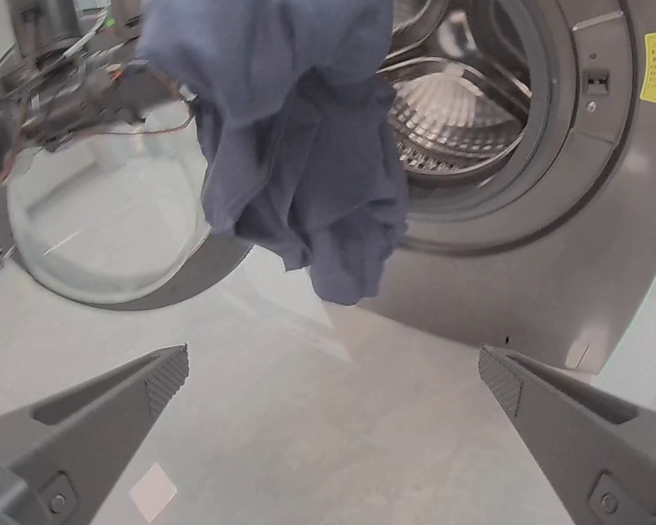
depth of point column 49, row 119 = 0.154 m
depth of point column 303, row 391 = 0.595 m
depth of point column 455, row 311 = 0.489 m
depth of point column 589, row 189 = 0.236 m
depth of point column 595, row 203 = 0.238 m
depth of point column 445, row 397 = 0.506 m
